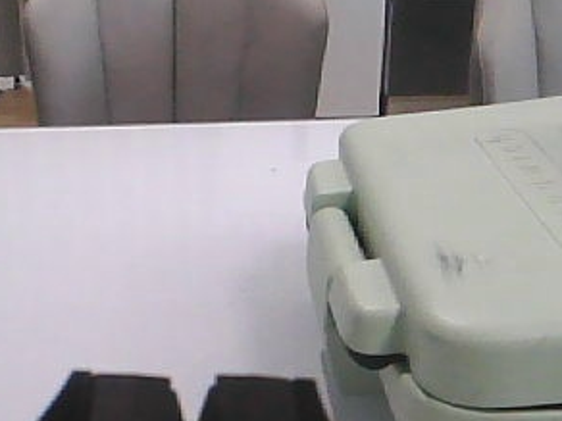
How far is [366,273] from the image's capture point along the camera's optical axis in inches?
16.43

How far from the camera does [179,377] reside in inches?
19.46

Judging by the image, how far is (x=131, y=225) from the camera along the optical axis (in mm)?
692

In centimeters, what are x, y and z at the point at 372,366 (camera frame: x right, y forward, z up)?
(3.7, 39.1, -6.4)

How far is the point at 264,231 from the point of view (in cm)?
68.2

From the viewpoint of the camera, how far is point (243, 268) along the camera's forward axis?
0.622 m

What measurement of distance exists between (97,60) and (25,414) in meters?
1.178

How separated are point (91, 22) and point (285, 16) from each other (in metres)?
0.322

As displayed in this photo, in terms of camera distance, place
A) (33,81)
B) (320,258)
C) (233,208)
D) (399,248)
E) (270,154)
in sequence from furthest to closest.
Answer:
(33,81) > (270,154) > (233,208) > (320,258) > (399,248)

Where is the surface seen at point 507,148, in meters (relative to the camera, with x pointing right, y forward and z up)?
(0.118, 0.512, 0.032)

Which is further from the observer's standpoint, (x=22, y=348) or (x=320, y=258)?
(x=22, y=348)

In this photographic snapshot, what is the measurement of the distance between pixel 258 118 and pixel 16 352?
1.106 meters

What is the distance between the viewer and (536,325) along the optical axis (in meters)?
0.358

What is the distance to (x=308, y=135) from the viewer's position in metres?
0.901

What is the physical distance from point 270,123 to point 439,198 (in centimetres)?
49.0

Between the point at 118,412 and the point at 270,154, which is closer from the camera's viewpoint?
the point at 118,412

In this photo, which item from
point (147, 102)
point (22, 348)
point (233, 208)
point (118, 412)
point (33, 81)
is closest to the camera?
point (118, 412)

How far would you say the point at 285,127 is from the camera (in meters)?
0.928

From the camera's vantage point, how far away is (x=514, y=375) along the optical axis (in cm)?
35.5

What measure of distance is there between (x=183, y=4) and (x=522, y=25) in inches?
22.16

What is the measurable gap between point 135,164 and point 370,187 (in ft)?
1.234

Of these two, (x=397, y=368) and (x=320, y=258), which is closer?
(x=397, y=368)

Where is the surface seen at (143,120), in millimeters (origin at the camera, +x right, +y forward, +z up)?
(-240, 1635, 158)
